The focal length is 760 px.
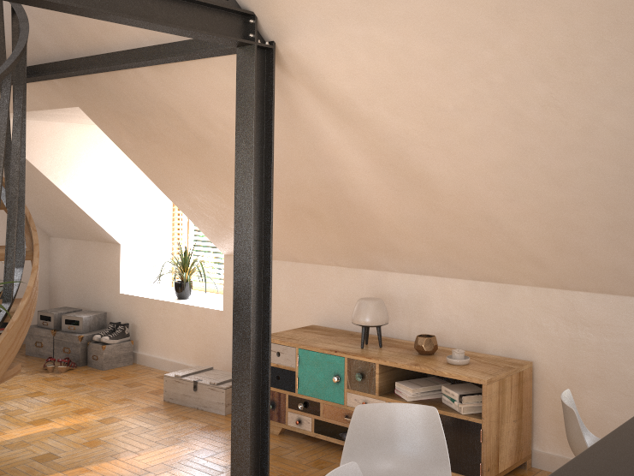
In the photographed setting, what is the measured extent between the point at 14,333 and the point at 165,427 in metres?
2.28

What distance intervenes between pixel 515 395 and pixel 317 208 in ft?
5.53

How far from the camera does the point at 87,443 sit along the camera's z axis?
16.6 feet

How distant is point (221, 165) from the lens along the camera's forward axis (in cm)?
506

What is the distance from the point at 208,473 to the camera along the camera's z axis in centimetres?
455

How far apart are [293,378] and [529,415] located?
5.01 feet

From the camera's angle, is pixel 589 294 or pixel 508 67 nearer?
pixel 508 67

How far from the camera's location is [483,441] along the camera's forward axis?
4.16m

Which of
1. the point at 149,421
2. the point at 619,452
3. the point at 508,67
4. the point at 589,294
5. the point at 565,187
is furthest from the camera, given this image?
the point at 149,421

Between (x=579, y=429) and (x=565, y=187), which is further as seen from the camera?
(x=565, y=187)

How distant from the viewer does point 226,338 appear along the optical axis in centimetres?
640

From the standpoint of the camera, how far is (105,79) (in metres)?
4.79

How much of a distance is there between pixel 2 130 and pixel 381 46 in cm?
168

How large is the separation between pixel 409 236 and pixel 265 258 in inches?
49.0

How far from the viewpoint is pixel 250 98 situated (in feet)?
12.0

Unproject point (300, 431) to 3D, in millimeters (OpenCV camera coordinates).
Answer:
(-101, 1251, 5066)

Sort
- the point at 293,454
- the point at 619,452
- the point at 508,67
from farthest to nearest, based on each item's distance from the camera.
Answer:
the point at 293,454, the point at 508,67, the point at 619,452

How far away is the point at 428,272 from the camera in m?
5.01

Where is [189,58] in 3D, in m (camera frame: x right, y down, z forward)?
(-0.69, -0.97, 4.07)

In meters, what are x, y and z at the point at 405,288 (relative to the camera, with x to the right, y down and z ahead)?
(0.61, 0.34, 5.17)

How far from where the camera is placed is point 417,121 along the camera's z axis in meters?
3.72

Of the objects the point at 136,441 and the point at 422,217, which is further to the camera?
the point at 136,441

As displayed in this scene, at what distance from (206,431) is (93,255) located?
3.00m
